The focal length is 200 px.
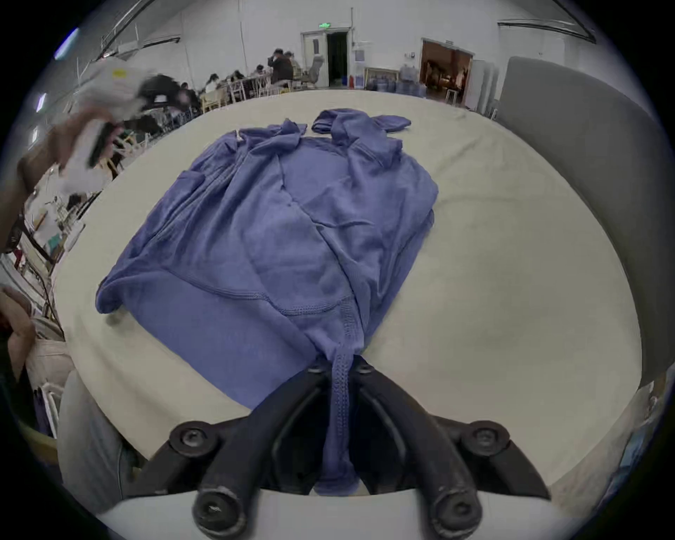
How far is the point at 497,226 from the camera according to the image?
19.0cm

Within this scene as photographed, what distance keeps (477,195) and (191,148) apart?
66.9cm

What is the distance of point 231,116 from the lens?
597mm

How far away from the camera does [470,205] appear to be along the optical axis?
0.684 feet

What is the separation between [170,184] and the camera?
27.5cm

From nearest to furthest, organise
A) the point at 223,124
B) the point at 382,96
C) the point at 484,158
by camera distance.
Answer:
1. the point at 484,158
2. the point at 223,124
3. the point at 382,96

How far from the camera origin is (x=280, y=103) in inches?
24.95

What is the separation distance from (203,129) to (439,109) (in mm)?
977

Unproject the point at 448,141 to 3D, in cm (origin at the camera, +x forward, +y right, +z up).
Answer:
(33.9, 24.7, 28.4)

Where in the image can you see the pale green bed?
[510,293]

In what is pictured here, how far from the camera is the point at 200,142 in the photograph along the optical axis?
0.411 m

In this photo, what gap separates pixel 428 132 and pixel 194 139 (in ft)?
2.314

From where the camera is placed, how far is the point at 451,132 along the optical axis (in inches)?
15.35

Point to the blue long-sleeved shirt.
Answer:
[291,226]

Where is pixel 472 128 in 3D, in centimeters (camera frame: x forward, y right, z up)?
(45.8, 45.4, 47.6)

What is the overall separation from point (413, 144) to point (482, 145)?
258 mm

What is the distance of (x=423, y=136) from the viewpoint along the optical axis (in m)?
0.343

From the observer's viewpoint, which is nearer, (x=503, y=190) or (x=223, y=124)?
(x=503, y=190)
